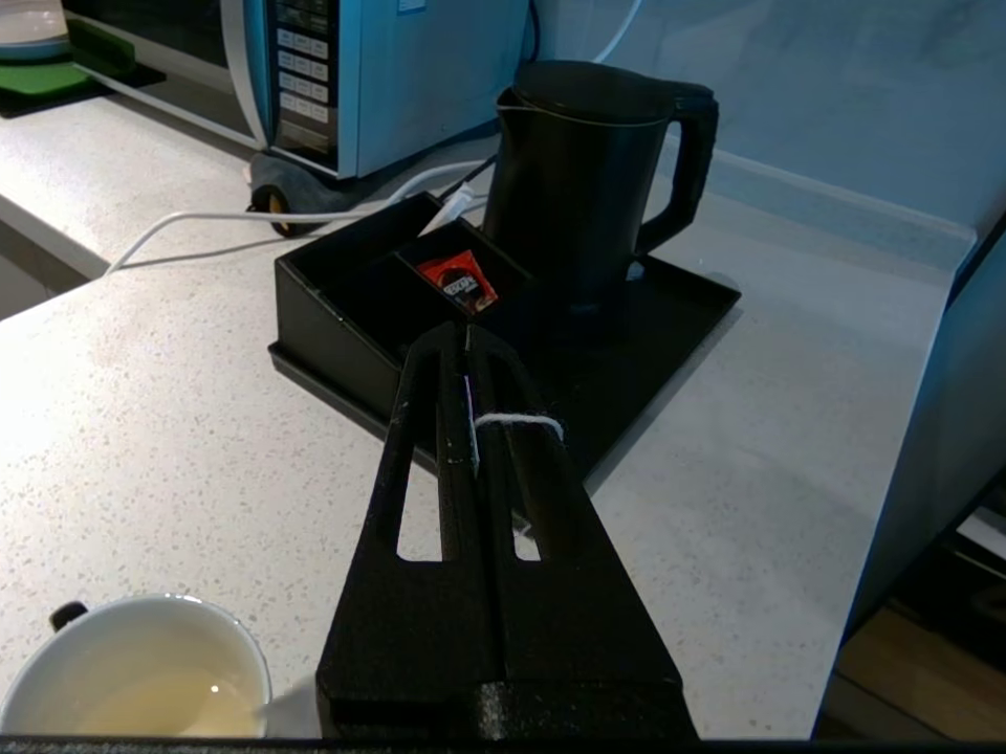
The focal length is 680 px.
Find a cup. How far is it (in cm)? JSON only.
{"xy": [147, 668], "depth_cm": 26.8}
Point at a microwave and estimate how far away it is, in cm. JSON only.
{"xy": [339, 82], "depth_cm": 62.5}
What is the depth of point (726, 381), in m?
0.54
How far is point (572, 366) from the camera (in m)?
0.54
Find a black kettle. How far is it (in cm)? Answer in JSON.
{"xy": [585, 111], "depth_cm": 45.5}
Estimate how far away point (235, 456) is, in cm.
44.7
